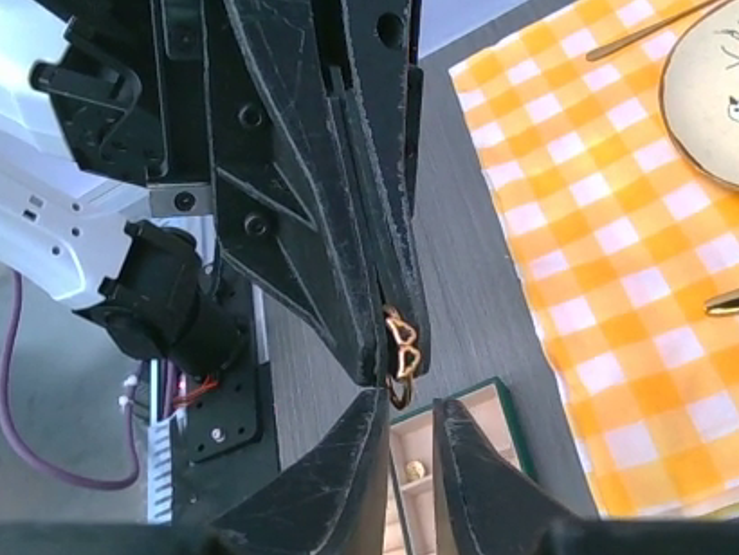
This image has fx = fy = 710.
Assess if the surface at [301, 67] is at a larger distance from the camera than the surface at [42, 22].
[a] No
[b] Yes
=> [a]
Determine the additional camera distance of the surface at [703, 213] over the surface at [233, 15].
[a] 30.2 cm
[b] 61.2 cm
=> [a]
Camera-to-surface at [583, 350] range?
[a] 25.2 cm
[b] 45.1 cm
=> [b]
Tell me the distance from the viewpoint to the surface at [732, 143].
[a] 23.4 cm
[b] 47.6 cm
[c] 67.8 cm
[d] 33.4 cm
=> [b]
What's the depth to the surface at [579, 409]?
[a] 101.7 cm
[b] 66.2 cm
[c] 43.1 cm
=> [c]
